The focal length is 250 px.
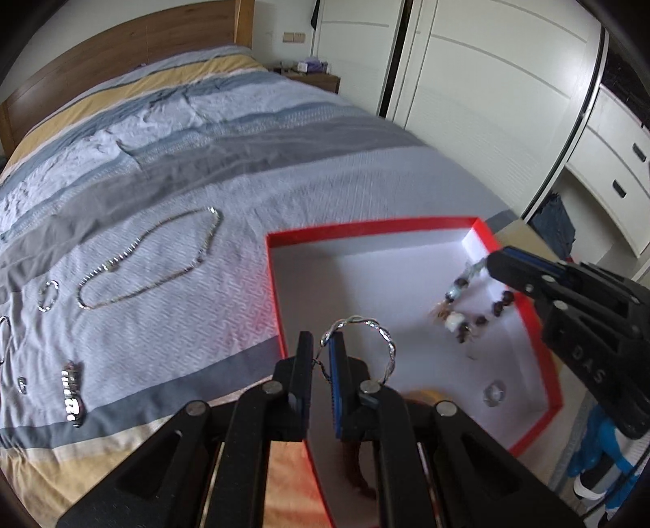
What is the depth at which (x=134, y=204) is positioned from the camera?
22.4 cm

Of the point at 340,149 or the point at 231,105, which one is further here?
the point at 231,105

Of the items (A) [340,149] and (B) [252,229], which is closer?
(B) [252,229]

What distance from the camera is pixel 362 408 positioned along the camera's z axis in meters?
0.073

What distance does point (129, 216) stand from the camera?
21.3 centimetres

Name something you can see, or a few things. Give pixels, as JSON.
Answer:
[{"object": "chunky link bracelet", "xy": [72, 392]}, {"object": "small silver bracelet", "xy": [49, 295]}, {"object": "clear ring", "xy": [494, 393]}, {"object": "twisted silver bangle", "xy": [391, 343]}, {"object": "long silver chain", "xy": [150, 260]}, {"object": "red box", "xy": [273, 264]}]

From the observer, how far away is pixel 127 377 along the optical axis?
12.8 cm

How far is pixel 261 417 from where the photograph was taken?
0.061 metres

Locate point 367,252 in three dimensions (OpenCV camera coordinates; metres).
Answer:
(0.039, -0.019, 0.213)

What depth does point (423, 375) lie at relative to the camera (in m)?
0.161

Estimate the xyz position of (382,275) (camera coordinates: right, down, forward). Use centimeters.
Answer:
(5.1, 0.2, 20.6)

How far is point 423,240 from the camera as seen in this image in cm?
21.9

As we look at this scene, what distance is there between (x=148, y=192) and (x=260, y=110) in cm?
33.2

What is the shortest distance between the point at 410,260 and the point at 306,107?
0.444 metres

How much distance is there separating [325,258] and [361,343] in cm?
7.5

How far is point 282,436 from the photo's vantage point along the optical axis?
0.064 m

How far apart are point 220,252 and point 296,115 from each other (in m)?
0.372

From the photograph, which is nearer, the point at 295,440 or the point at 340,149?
the point at 295,440
